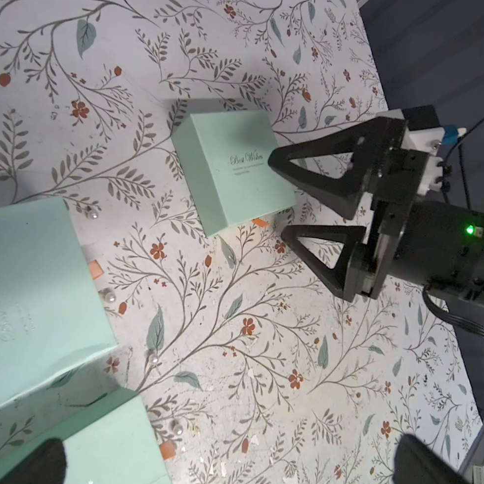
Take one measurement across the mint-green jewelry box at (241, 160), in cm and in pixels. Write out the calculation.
Real span ≈ 8.8 cm
Edge pixels: (186, 180), (273, 149)
Span in pixels = √((273 - 186)² + (180 - 149)²) = 92 px
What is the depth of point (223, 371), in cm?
28.5
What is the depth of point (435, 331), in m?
0.519
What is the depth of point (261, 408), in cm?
30.2
